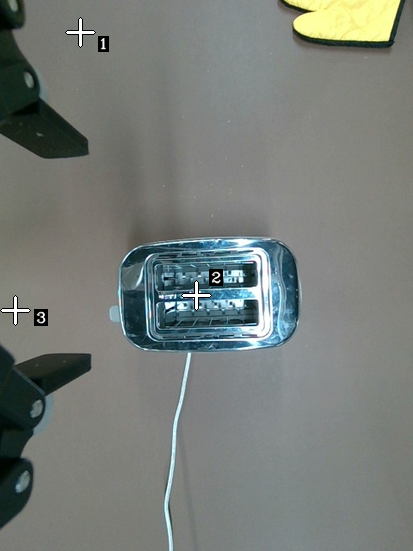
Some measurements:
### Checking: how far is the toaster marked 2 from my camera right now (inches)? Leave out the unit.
18.1

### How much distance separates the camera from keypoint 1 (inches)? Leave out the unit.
25.6

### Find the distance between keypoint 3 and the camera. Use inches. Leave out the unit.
26.0

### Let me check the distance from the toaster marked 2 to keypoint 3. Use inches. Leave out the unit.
16.6

